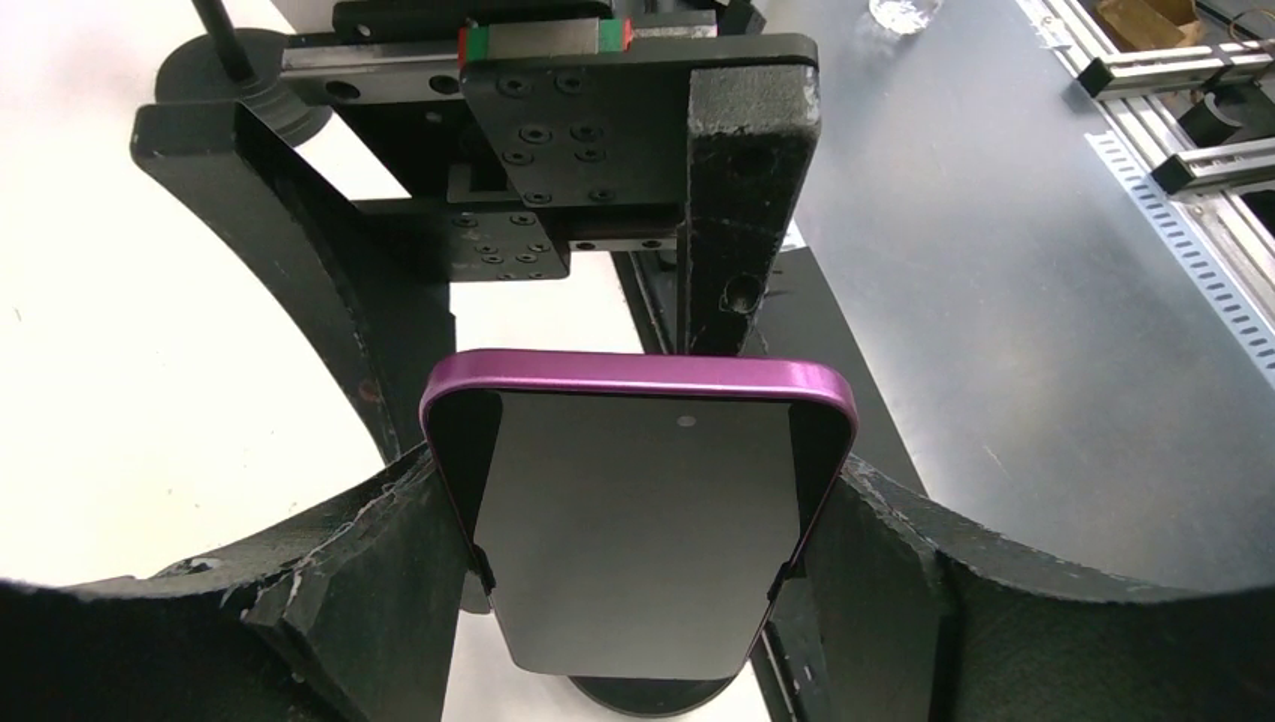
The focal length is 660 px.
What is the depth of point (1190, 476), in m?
0.457
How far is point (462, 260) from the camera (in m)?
0.186
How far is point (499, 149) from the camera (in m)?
0.131
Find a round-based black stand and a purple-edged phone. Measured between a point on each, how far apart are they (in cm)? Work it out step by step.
Round-based black stand: pixel (687, 695), depth ≈ 33.4 cm
Purple-edged phone: pixel (639, 470), depth ≈ 11.5 cm
Difference in the image plane ≈ 15.2 cm
Depth difference = 33.4 − 11.5 = 21.9 cm
Straight-line distance = √(difference in the image plane² + depth difference²) = √(15.2² + 21.9²) = 26.7 cm
